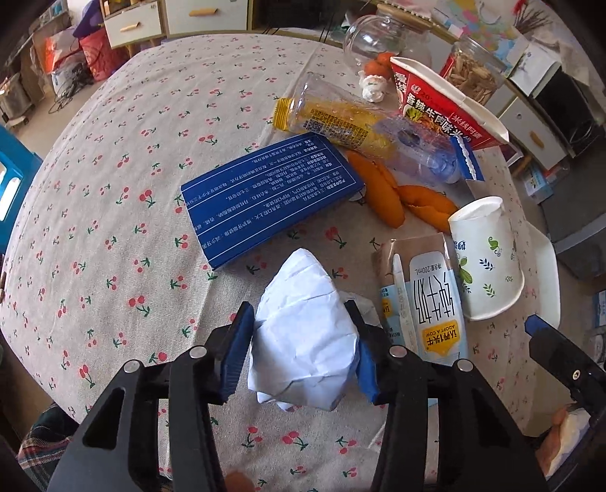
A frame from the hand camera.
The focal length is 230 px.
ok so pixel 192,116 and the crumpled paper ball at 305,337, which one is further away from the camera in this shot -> pixel 192,116
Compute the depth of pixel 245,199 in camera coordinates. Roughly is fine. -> 125 millimeters
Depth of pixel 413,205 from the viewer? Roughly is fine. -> 185 millimeters
